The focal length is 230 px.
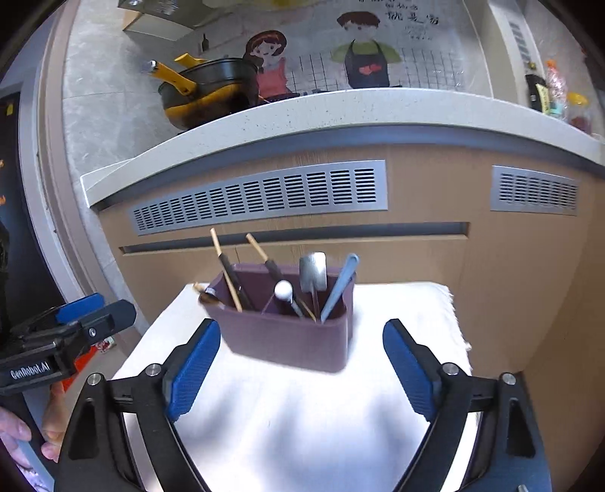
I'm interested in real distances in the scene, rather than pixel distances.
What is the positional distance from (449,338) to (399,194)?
22.8cm

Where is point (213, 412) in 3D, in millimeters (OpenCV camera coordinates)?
(-111, 198, 233)

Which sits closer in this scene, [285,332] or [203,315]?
[285,332]

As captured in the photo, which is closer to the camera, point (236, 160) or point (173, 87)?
point (236, 160)

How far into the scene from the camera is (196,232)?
45.5 cm

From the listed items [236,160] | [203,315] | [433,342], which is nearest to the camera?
[433,342]

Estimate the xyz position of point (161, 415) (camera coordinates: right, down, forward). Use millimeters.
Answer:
(-44, 50, 51)

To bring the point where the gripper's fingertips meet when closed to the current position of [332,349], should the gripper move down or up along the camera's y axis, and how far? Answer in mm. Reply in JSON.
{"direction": "down", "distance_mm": 65}

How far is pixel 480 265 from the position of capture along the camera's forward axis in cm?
34.7

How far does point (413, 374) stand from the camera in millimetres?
78

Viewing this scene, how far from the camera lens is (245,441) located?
7.72 inches

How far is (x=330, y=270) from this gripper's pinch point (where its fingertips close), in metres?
0.165

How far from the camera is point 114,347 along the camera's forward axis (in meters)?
0.749

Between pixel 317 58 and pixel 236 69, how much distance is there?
400 mm

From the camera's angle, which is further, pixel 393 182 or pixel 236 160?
pixel 236 160

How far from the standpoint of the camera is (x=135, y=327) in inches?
25.58

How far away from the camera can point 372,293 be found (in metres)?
0.394

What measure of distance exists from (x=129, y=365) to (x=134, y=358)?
0.060 feet

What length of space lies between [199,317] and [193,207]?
0.712 ft

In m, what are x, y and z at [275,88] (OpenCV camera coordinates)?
(-0.101, -0.667, 0.748)

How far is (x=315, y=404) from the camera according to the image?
9.18 inches

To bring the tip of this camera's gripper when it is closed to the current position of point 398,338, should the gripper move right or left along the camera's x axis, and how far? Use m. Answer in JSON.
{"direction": "right", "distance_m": 0.043}

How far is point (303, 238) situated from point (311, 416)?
0.956 ft

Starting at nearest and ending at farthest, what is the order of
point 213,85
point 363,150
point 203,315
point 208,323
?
point 208,323
point 363,150
point 203,315
point 213,85

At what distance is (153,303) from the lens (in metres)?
0.638

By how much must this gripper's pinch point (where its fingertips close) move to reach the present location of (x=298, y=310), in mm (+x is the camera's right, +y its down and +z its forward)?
(-4, 30, 155)

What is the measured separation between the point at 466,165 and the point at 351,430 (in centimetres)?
39.8
